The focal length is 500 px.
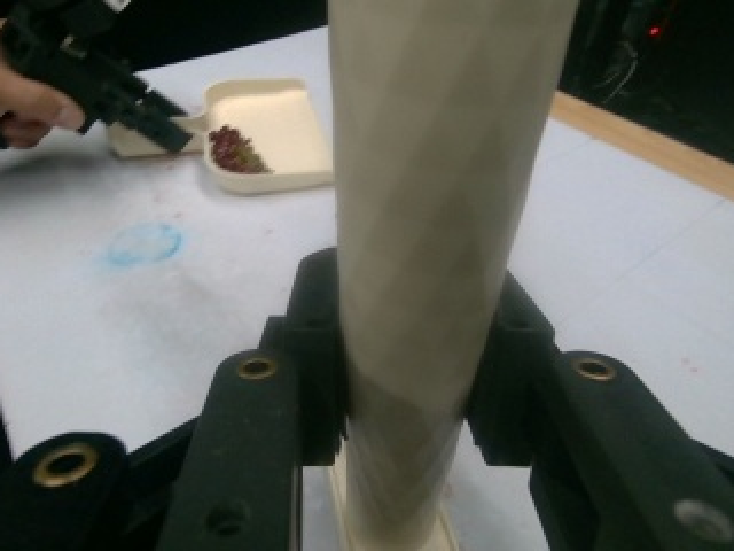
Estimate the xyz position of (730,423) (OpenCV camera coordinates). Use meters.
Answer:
(0.185, 0.075, 0.256)

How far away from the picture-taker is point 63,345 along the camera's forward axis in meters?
0.279

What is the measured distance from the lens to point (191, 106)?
0.494 metres

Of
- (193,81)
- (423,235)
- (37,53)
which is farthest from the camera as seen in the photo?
(193,81)

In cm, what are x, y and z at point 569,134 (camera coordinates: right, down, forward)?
(18.9, -13.2, 46.8)

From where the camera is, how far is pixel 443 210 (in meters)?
0.057

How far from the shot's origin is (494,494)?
0.212m

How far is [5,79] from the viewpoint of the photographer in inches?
12.72

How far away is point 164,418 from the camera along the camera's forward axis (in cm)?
24.8

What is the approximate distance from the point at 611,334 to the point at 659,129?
74.44 inches

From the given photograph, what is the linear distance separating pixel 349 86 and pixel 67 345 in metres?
0.287

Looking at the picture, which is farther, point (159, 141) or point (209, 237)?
point (159, 141)

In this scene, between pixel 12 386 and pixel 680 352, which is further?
pixel 680 352

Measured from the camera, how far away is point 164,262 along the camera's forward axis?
329 mm

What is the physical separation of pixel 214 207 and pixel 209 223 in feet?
0.063

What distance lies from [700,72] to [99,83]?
1.901 m

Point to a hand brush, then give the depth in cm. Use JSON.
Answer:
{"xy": [432, 173], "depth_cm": 5.5}

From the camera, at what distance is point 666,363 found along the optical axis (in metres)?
0.281
